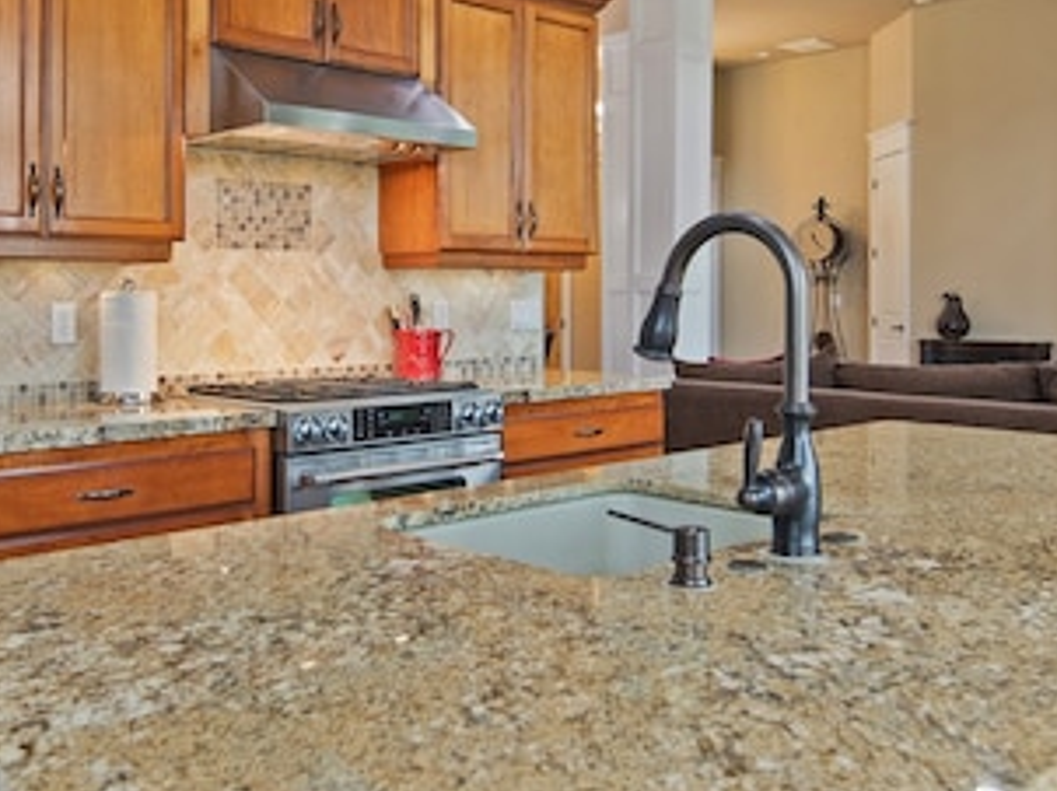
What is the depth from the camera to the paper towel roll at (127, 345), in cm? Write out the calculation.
Edges: (127, 284), (127, 404)
Real size parallel to the image plane ≈ 30.9 cm
Size in the image = 404 - 284 = 120 px
Focal length ≈ 1170 px
Depth = focal length · real size / size in the image = 1170 · 30.9 / 120 = 301.3 cm
